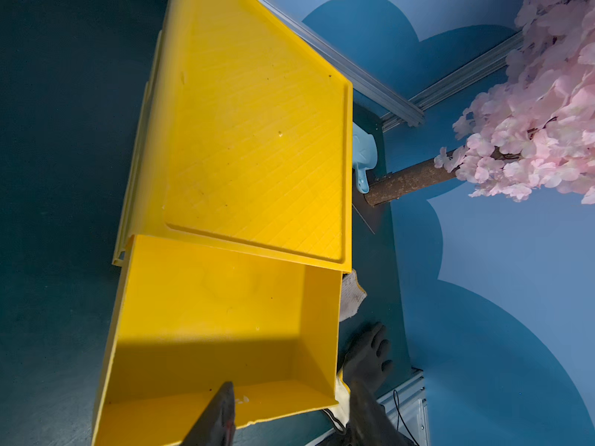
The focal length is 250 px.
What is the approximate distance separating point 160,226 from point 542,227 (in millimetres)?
718

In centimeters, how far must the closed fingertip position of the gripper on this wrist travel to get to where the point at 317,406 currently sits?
17.4

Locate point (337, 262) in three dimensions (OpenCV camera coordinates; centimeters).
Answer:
(3.7, 3.6, 23.3)

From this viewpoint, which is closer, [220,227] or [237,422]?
[220,227]

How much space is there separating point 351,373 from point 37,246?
0.522m

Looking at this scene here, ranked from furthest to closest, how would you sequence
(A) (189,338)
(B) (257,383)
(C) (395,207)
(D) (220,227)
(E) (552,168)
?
(C) (395,207) > (E) (552,168) > (B) (257,383) > (A) (189,338) > (D) (220,227)

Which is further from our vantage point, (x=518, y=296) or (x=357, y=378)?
(x=518, y=296)

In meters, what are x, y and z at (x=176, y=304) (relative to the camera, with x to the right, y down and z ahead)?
(-0.108, 0.068, 0.216)

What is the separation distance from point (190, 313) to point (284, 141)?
16.5cm

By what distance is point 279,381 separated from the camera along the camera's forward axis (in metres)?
0.265

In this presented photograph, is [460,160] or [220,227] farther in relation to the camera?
[460,160]

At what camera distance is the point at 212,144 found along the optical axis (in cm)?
17.1

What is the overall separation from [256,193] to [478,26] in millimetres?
626

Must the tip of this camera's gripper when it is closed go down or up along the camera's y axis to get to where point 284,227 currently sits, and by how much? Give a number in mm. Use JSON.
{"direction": "up", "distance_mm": 52}

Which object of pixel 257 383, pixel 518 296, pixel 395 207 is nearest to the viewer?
pixel 257 383

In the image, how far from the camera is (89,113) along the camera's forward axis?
312 millimetres

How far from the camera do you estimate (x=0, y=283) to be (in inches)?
9.50

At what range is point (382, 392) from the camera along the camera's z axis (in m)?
0.581

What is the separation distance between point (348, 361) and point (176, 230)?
46.5 cm

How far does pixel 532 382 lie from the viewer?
542mm

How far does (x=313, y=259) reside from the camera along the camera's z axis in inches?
8.44

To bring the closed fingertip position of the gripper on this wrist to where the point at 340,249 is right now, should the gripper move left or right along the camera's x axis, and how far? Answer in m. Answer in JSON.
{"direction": "right", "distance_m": 0.042}

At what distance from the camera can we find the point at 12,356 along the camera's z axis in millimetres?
237

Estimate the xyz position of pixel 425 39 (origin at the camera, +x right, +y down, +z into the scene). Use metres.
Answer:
(0.266, -0.356, 0.547)

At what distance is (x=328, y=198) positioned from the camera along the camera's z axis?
0.237m

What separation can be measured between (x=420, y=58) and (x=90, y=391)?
801mm

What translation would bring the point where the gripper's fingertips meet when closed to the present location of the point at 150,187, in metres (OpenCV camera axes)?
(-0.084, -0.075, 0.052)
